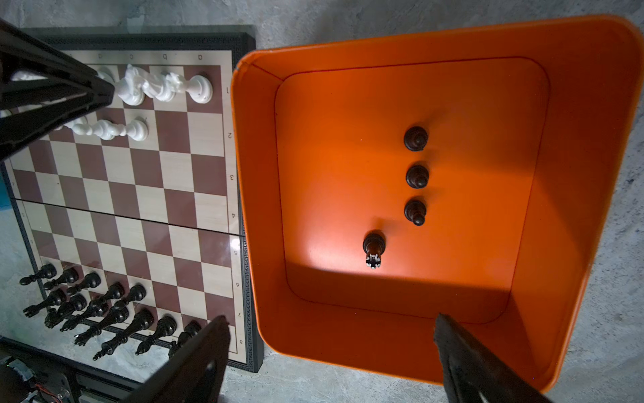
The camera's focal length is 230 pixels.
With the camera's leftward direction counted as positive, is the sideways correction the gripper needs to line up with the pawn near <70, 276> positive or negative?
positive
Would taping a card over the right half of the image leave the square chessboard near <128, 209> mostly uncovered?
yes
